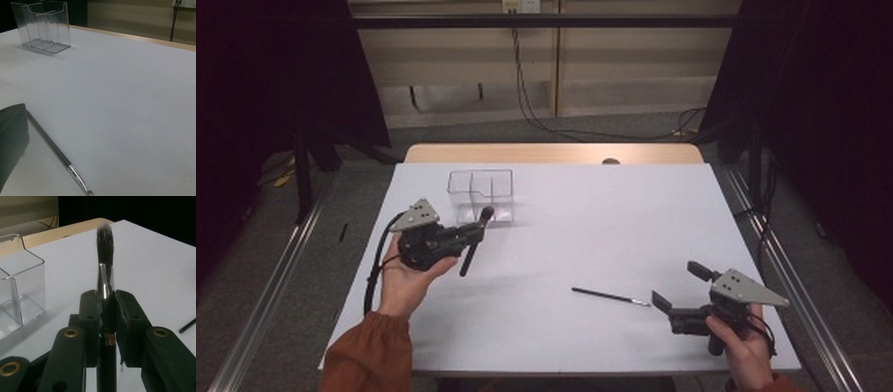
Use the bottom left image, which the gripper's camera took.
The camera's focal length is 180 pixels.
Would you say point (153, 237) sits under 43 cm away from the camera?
Nope.
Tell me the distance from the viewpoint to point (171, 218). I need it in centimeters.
I'd estimate 99.9 cm.
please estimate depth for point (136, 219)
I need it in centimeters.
That's 116.4 cm.
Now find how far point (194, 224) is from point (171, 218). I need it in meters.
That's roughly 0.127 m.
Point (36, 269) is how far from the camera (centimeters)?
Around 20.0 cm.
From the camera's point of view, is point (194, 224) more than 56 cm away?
Yep.
